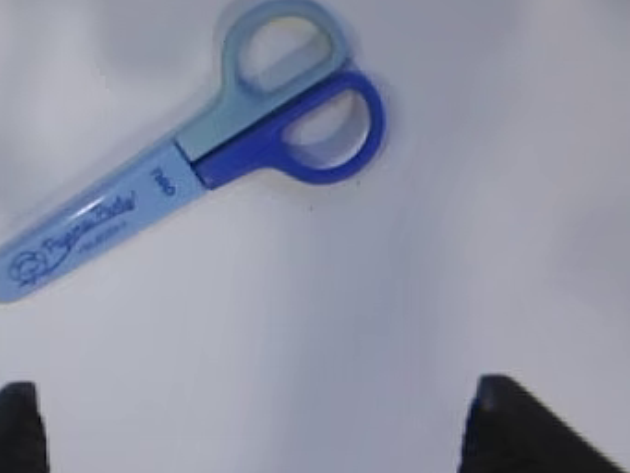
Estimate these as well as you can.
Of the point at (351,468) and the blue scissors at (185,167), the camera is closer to the blue scissors at (185,167).
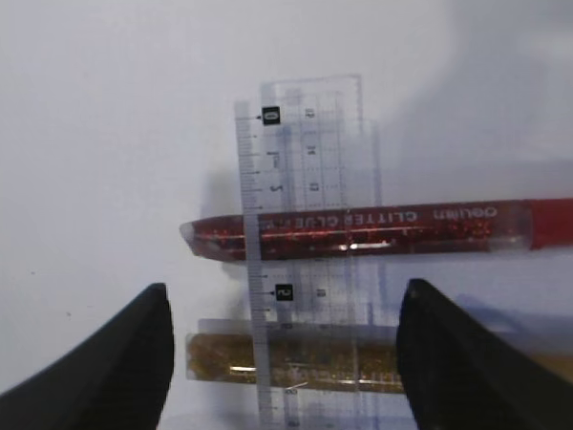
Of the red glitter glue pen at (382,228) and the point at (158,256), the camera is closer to the red glitter glue pen at (382,228).
